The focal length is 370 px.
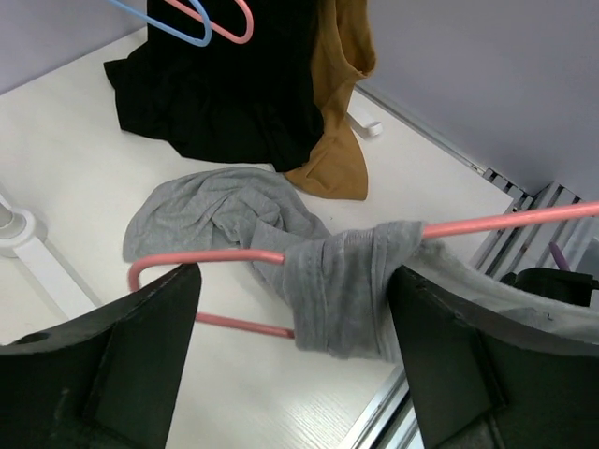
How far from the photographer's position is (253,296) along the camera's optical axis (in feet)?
1.508

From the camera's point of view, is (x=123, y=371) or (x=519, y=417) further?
(x=123, y=371)

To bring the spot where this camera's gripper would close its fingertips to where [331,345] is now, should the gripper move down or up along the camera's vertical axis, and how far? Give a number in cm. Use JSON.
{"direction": "down", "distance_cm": 3.1}

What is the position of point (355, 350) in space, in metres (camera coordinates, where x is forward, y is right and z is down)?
(0.154, 0.023, 0.052)

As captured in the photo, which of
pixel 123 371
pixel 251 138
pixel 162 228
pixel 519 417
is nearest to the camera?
pixel 519 417

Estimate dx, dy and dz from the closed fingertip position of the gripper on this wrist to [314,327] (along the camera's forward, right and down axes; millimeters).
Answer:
(2, 7, 22)

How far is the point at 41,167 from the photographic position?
514 millimetres

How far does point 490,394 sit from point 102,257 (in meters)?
0.485

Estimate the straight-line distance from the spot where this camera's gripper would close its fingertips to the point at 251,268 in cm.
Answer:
33.6

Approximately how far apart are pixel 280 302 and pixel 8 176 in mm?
418

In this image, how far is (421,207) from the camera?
55.7 cm

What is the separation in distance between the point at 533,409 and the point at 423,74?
67.6cm

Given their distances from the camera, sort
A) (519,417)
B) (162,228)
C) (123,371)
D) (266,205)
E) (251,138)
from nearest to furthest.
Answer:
(519,417)
(123,371)
(162,228)
(266,205)
(251,138)

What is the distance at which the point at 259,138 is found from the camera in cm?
55.3

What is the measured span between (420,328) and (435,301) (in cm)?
1.5

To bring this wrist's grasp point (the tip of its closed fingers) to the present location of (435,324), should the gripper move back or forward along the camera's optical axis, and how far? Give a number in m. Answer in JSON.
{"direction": "back", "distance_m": 0.046}

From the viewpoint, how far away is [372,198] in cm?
55.3

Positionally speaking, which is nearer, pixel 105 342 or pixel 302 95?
pixel 105 342

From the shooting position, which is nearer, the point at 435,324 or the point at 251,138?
the point at 435,324

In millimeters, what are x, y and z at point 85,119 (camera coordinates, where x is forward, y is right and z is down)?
(565, -336, -170)

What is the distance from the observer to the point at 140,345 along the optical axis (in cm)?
9.5

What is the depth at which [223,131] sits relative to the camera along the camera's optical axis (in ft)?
1.825

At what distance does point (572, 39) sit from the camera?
18.73 inches

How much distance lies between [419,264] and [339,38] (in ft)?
1.163

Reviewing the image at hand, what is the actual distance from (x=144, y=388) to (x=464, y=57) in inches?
25.55

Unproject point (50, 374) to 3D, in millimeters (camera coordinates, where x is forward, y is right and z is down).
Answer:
(61, -42, 25)

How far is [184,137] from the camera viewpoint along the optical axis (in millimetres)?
553
